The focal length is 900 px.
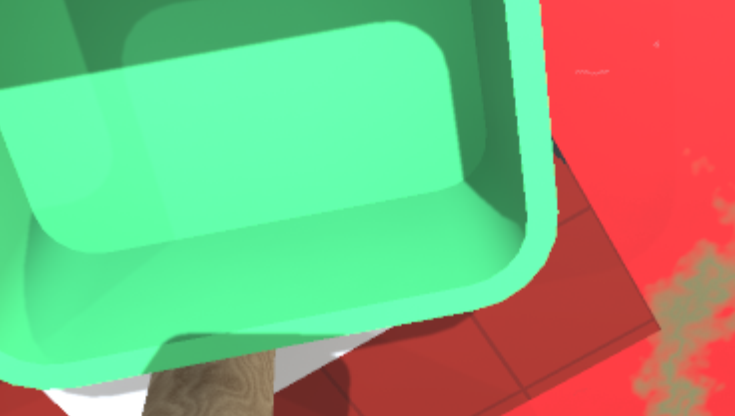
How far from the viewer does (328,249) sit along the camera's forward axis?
22.4 cm

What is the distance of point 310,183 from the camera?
0.237 metres

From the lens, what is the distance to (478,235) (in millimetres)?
214

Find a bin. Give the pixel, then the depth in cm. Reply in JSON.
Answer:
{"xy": [204, 107], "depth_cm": 22.6}

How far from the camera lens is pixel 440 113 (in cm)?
23.1
